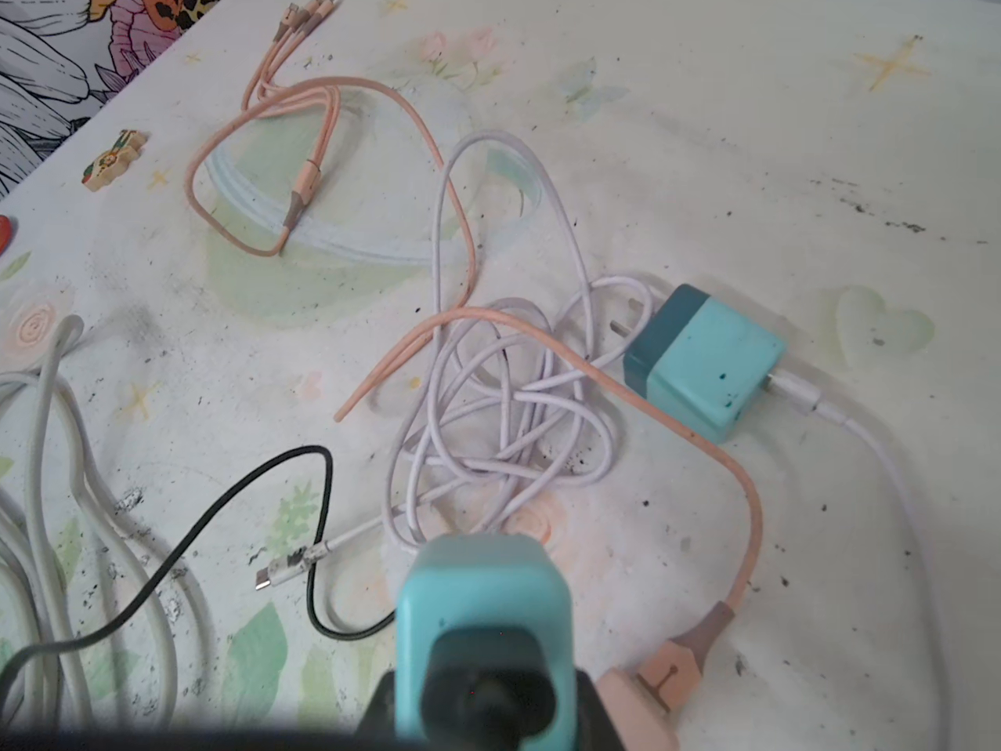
From the image, the width of the teal cube charger at [701, 357] is estimated at 4.5 cm.
